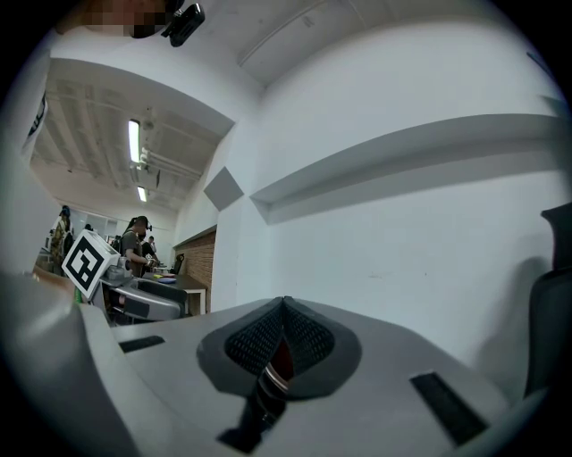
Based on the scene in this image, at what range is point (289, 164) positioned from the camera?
565 mm

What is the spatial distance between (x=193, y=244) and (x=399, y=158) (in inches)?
110.58

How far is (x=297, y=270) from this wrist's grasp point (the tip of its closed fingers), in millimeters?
545

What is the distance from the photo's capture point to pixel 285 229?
0.731 meters

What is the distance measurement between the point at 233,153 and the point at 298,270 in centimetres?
75.4

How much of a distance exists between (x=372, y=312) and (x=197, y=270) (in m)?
2.124

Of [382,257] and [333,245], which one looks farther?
[333,245]

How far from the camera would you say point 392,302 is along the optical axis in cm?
34.6

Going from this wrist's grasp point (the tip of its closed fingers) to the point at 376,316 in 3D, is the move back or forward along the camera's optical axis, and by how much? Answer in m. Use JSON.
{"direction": "forward", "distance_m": 0.260}

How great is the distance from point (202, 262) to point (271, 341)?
1963 millimetres

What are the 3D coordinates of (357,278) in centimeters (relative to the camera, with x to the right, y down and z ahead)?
(26.2, 17.6, 44.8)

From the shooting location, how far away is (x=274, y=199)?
31.38 inches

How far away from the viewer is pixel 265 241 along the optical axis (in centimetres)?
79.7

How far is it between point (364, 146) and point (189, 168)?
3085mm

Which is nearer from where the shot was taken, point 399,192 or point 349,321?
point 349,321

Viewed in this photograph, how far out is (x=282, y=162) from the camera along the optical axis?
598 mm

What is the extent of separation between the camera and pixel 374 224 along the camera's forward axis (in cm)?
44.3

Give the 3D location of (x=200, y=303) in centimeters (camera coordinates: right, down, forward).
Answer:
(-98.4, 84.1, 129.4)

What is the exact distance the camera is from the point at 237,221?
73.6 cm

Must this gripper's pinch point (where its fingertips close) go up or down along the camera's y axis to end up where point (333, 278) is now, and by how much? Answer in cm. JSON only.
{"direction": "down", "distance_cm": 13.9}

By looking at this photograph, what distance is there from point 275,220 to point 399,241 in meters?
0.622

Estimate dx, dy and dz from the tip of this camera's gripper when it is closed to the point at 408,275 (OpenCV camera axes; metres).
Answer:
(0.404, 0.092, 0.227)

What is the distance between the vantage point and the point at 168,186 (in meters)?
2.999

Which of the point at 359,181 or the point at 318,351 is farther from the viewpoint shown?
the point at 359,181

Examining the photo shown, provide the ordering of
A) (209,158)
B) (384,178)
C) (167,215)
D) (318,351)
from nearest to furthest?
(318,351), (384,178), (209,158), (167,215)

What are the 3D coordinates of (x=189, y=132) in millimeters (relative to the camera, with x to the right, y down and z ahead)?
(-1559, -1595, 1626)

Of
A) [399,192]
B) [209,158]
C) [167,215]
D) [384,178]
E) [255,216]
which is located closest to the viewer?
[399,192]
